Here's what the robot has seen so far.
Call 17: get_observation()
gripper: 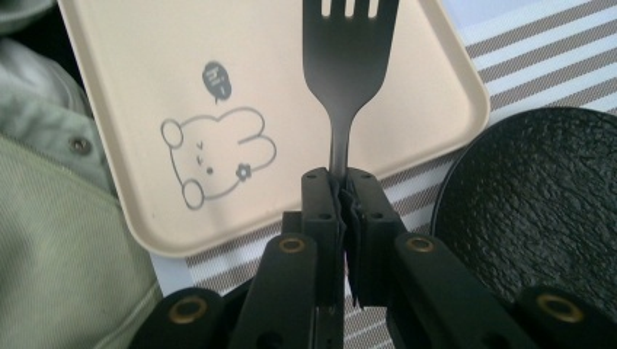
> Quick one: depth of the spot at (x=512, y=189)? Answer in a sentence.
The spot at (x=512, y=189) lies at roughly 22.2 centimetres from the camera.
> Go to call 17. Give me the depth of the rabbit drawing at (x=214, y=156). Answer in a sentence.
The camera sees the rabbit drawing at (x=214, y=156) at a depth of 22.5 centimetres.
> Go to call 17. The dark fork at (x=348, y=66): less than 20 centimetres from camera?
Yep
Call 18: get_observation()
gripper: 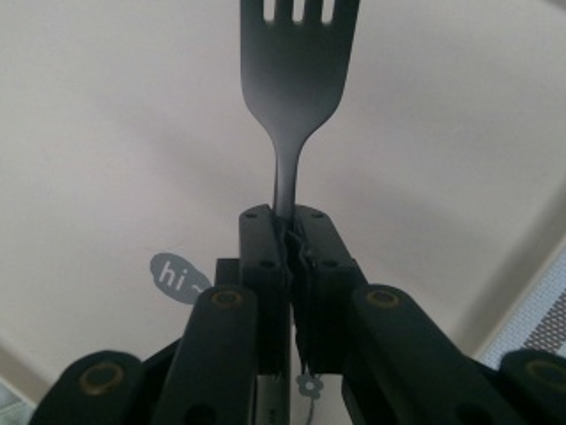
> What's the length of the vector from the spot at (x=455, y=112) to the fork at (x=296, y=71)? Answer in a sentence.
The distance separating the spot at (x=455, y=112) and the fork at (x=296, y=71) is roughly 9.6 centimetres.
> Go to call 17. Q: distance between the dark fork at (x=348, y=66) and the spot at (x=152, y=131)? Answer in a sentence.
The direct distance between the dark fork at (x=348, y=66) and the spot at (x=152, y=131) works out to 18.1 centimetres.
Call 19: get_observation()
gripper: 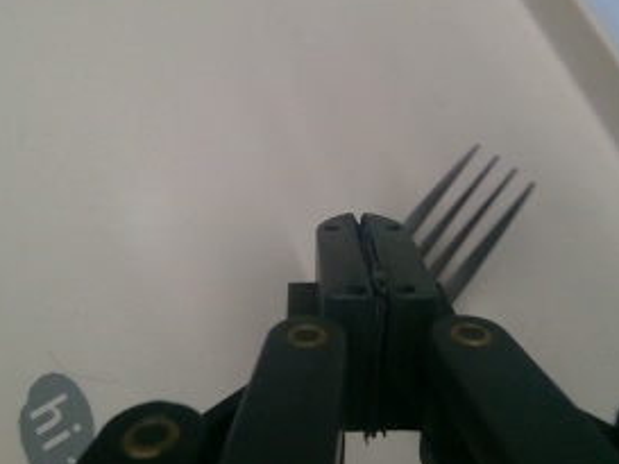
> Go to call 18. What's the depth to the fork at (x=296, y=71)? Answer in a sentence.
The distance between the lens and the fork at (x=296, y=71) is 9.0 centimetres.
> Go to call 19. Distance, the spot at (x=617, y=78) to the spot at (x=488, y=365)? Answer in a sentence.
A straight line from the spot at (x=617, y=78) to the spot at (x=488, y=365) would be 11.8 centimetres long.
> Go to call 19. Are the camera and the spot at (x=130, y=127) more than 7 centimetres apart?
Yep
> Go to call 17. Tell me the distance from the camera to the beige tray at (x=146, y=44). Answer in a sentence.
Relative to the camera, the beige tray at (x=146, y=44) sits at a depth of 23.8 centimetres.
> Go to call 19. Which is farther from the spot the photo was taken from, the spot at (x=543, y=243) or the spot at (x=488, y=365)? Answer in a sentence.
Looking at the spot at (x=543, y=243) and the spot at (x=488, y=365), the one further back is the spot at (x=543, y=243).
